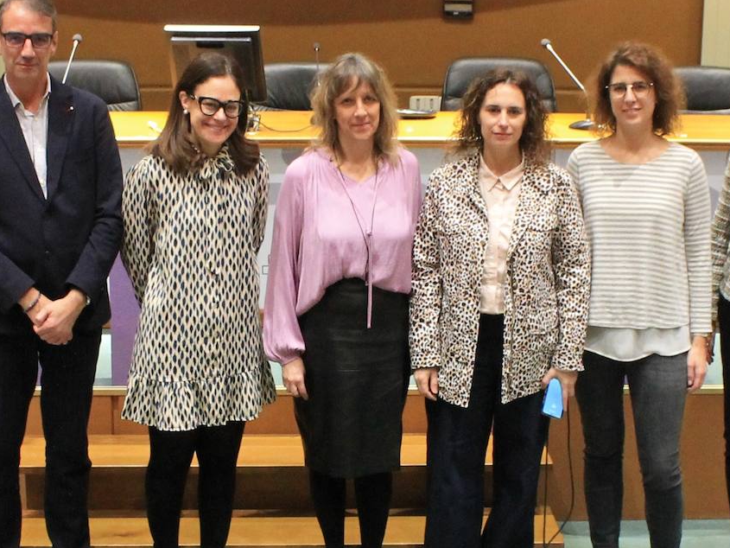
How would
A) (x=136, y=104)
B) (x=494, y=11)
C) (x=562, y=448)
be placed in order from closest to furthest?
(x=562, y=448), (x=136, y=104), (x=494, y=11)

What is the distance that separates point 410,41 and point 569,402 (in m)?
3.68

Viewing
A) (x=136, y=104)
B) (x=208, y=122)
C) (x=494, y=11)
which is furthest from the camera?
(x=494, y=11)

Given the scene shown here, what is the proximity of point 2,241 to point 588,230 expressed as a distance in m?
1.44

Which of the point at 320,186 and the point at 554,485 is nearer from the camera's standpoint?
the point at 320,186

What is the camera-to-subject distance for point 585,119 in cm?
521

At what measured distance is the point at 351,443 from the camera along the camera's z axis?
3166 millimetres

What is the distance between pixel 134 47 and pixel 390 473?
178 inches

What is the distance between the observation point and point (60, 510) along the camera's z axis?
3.32 meters

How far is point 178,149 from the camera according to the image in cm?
308

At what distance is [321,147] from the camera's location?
3.15 meters

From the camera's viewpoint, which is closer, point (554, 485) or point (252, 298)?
point (252, 298)

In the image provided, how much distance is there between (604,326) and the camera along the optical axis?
3179 millimetres

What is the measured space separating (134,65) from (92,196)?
13.9 ft

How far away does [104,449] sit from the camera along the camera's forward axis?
388 cm

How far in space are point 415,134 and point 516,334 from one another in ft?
5.70

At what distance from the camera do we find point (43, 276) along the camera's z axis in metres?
3.09

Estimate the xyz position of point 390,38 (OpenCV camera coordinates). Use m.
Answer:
(0.14, -1.33, 7.22)

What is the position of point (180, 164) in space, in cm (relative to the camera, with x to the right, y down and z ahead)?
(-45, -26, 309)

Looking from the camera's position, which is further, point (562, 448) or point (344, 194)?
point (562, 448)

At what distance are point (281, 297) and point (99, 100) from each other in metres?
0.68

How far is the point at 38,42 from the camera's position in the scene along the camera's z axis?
3.02 m

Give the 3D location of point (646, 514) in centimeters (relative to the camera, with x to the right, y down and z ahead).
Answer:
(76, 65, 339)
